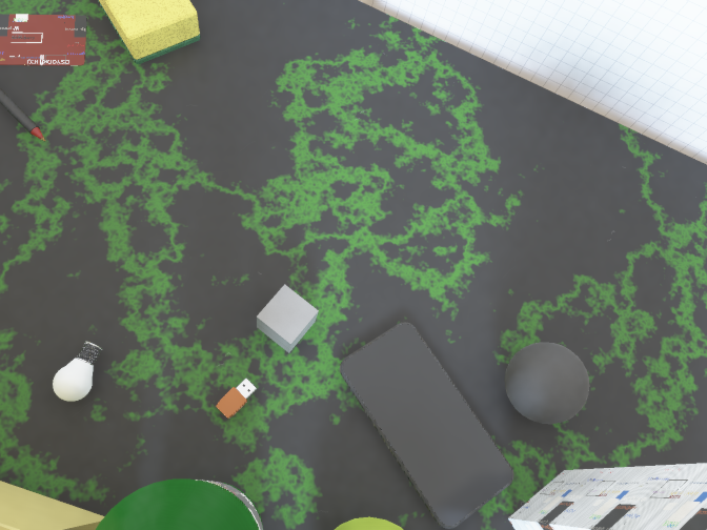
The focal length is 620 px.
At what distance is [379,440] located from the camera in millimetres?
468

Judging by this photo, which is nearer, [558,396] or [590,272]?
[558,396]

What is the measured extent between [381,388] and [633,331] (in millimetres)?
226

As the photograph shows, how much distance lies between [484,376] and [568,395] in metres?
0.073

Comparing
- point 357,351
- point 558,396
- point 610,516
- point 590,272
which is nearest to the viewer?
point 610,516

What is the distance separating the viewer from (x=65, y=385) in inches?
16.77

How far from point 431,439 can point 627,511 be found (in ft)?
0.518

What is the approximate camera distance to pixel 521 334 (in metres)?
0.513

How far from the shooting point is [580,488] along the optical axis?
1.370ft

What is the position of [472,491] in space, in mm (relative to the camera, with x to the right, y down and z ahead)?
(88, 167, 457)

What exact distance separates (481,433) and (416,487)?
0.065 m

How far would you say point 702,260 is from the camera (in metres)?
0.561

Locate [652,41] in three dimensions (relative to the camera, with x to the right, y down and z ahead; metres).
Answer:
(0.255, -0.191, 0.532)

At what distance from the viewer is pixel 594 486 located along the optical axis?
0.403 m

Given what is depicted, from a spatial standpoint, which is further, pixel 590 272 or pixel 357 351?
pixel 590 272

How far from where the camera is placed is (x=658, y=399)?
511 millimetres

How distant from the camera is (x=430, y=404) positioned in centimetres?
47.5
